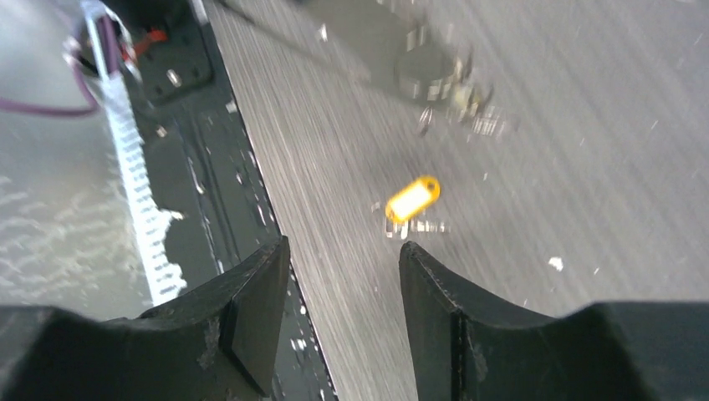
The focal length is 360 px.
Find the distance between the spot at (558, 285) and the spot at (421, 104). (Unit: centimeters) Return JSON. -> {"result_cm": 17.7}
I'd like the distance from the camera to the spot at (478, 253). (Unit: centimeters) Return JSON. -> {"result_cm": 27.9}
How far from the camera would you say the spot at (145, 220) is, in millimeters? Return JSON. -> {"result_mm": 328}
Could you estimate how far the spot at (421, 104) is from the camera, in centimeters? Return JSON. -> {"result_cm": 30.8}
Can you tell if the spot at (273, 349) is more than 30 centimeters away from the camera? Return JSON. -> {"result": false}
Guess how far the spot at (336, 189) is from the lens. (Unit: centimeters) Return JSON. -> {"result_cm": 30.6}
